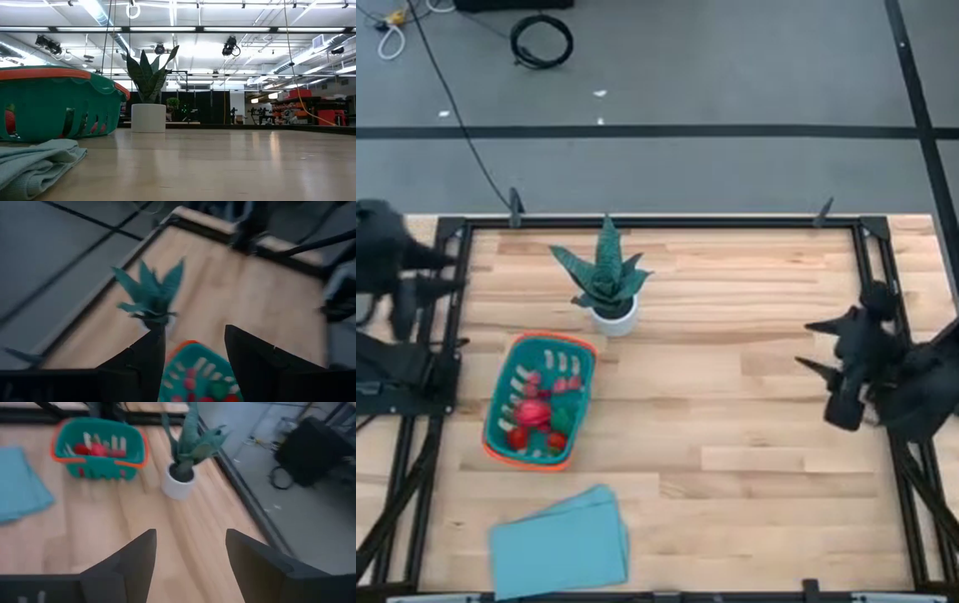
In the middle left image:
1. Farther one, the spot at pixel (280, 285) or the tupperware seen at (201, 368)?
the spot at pixel (280, 285)
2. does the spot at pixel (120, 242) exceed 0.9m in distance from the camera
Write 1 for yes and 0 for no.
1
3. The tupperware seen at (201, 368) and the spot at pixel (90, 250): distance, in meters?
1.95m
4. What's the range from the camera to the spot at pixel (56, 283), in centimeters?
166cm
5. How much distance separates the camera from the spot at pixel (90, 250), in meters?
1.96m
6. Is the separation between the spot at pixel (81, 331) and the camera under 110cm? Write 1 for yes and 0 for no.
1
